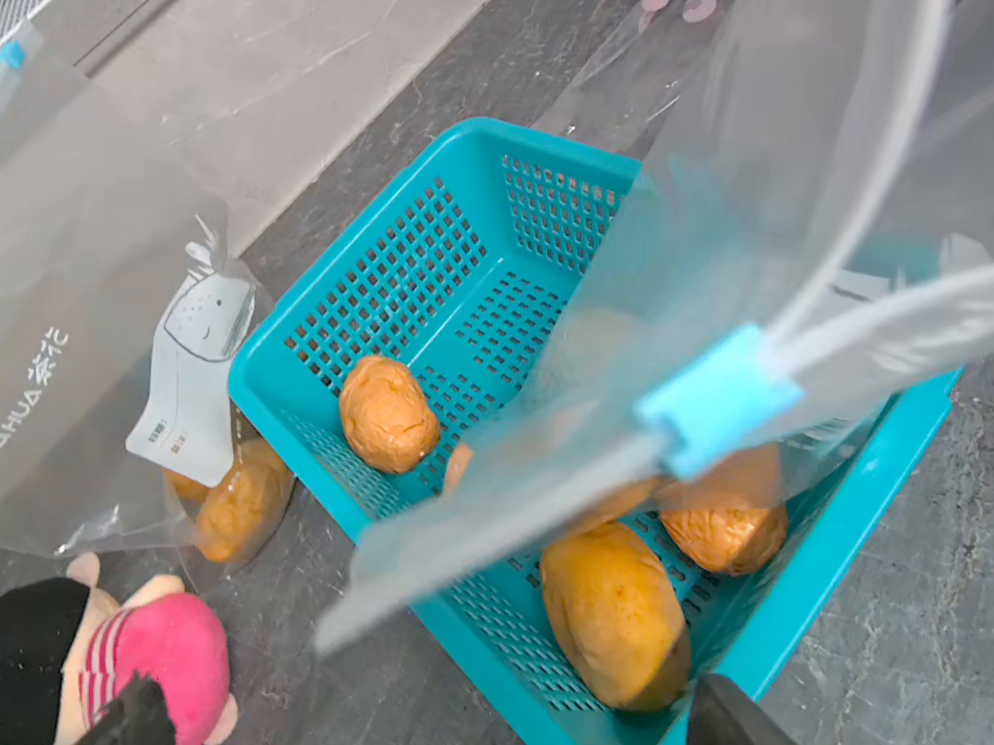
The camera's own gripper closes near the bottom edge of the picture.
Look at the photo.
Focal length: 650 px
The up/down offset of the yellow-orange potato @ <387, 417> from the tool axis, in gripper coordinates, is 5.7 inches down.
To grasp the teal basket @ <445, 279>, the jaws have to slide right.
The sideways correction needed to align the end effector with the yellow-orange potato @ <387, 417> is 1.1 inches left.
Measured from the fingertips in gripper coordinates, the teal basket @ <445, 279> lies 0.5 inches right, 3.8 inches down and 16.7 inches forward.
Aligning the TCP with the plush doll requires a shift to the left.
